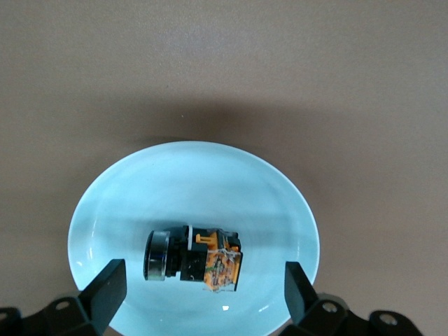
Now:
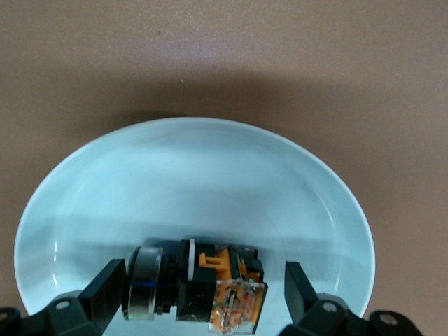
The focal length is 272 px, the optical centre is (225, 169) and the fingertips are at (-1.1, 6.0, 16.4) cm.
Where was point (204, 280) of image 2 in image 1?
[199, 249]
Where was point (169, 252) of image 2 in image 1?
[175, 234]
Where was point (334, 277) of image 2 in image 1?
[295, 248]
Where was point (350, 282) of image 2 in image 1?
[305, 251]
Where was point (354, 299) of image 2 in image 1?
[309, 263]
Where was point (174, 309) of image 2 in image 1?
[179, 273]
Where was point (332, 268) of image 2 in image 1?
[292, 243]
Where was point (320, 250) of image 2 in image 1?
[282, 231]
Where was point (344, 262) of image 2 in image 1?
[299, 238]
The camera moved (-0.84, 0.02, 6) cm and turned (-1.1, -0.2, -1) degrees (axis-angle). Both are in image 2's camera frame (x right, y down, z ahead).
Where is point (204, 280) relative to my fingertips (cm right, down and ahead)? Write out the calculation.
In image 1: (199, 249)
Lens distortion: small
Without the rotation = (199, 249) rotated by (1.1, 0.2, 1) degrees = (199, 243)
Parallax in y = 243 - 280 = -37 px
Pixels from centre = 243 - 169 = 74 px
Depth = (focal length · move down - pixels from centre · move ahead) / parallax = (272 · 0.02 - 74 · 6) / (-37) = (5.44 - 444) / (-37) = -438.56 / (-37) = 11.9 cm
Right of the camera = (x - centre x) · depth / focal length = (204 - 225) · 11.9 / 272 = -0.9 cm
Down from the camera = (y - centre y) · depth / focal length = (280 - 169) · 11.9 / 272 = 4.9 cm
Offset = (right, down, depth) - fingertips = (-0.9, 4.9, 11.9) - (-1.1, 6.0, 16.4) = (0.2, -1.1, -4.5) cm
Is that point where the fingertips would close? maybe
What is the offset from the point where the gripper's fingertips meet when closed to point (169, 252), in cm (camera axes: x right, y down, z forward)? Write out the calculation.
In image 1: (175, 234)
Lens distortion: small
Without the rotation = (175, 234) rotated by (1.1, 0.2, 1) degrees = (175, 228)
Parallax in y = 228 - 252 = -24 px
Pixels from centre = 228 - 169 = 59 px
Depth = (focal length · move down - pixels from centre · move ahead) / parallax = (272 · 0.02 - 59 · 6) / (-24) = (5.44 - 354) / (-24) = -348.56 / (-24) = 14.5 cm
Right of the camera = (x - centre x) · depth / focal length = (169 - 225) · 14.5 / 272 = -3.0 cm
Down from the camera = (y - centre y) · depth / focal length = (252 - 169) · 14.5 / 272 = 4.4 cm
Offset = (right, down, depth) - fingertips = (-3.0, 4.4, 14.5) - (-1.1, 6.0, 16.4) = (-1.9, -1.6, -1.9) cm
Is that point where the fingertips would close? maybe
